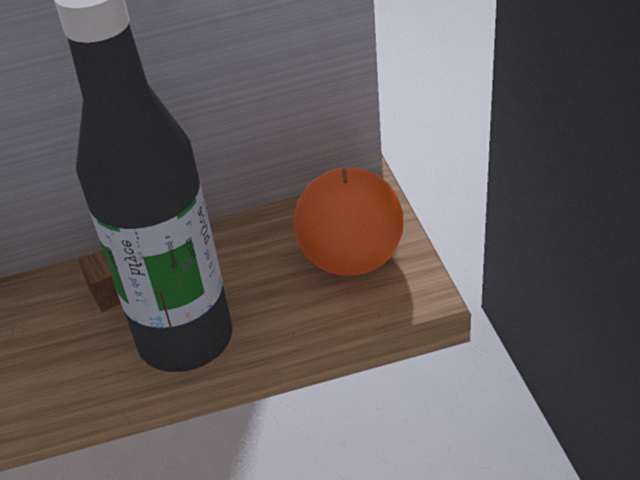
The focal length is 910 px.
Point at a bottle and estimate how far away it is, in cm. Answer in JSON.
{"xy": [144, 196], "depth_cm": 45.0}
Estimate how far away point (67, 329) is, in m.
0.574
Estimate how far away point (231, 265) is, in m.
0.604
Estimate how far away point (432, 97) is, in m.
2.037
